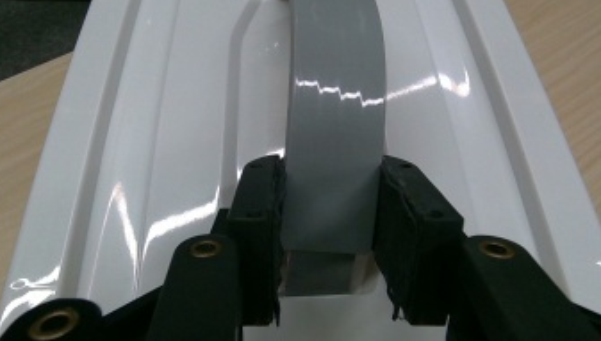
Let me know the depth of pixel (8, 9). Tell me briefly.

The depth of pixel (8, 9) is 124.6 centimeters.

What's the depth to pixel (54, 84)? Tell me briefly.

Pixel (54, 84) lies at roughly 30.8 centimeters from the camera.

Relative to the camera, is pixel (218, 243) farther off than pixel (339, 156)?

no

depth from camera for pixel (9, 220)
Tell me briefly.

Measured from the camera, pixel (9, 220) is 25.1 centimeters away.

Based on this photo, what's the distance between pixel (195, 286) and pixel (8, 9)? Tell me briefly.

Pixel (195, 286) and pixel (8, 9) are 160.8 centimeters apart.

